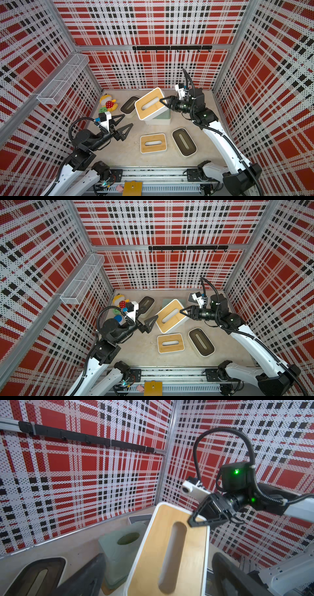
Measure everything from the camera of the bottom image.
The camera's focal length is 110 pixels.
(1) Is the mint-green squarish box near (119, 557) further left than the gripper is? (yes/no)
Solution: Yes.
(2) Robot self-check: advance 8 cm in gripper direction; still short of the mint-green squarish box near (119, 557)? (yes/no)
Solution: Yes.
